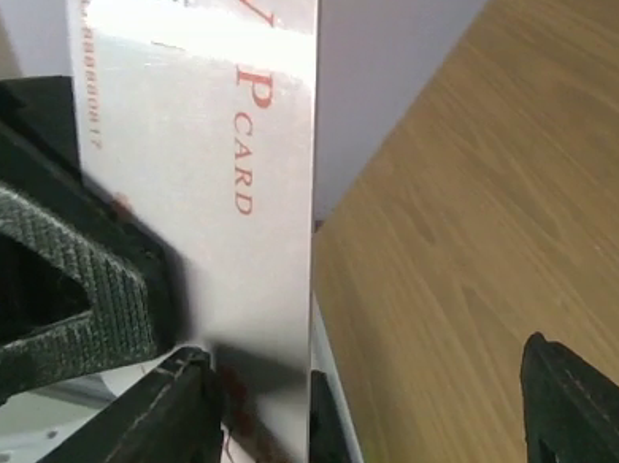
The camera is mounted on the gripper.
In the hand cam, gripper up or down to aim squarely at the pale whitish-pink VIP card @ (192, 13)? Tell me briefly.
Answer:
In the picture, up.
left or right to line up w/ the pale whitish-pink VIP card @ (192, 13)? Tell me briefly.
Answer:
Left, that's it.
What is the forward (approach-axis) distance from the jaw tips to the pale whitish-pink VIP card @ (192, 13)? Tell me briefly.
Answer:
0.9 centimeters more.
